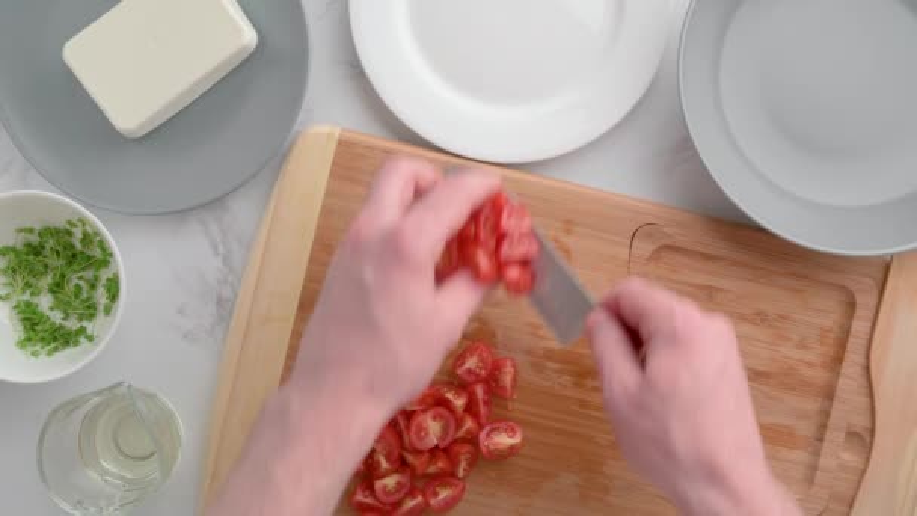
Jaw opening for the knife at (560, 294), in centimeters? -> 4 cm
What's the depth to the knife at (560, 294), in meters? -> 0.97 m
